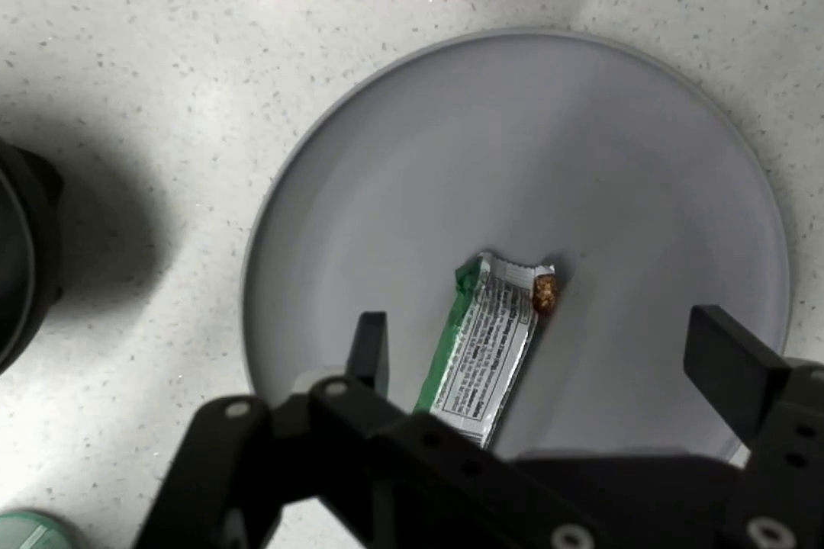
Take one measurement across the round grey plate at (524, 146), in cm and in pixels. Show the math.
Real size ≈ 25.7 cm
Opposite edges: (250, 243), (785, 243)
Size in pixels = 785 - 250 = 535 px
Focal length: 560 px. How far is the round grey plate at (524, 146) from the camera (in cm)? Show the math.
Depth = focal length · real size / size in pixels = 560 · 25.7 / 535 = 26.9 cm
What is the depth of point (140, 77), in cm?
24.4
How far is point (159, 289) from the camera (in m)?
0.263
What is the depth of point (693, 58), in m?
0.265
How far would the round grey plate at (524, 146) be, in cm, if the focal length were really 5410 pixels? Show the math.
Depth = focal length · real size / size in pixels = 5410 · 25.7 / 535 = 259.9 cm
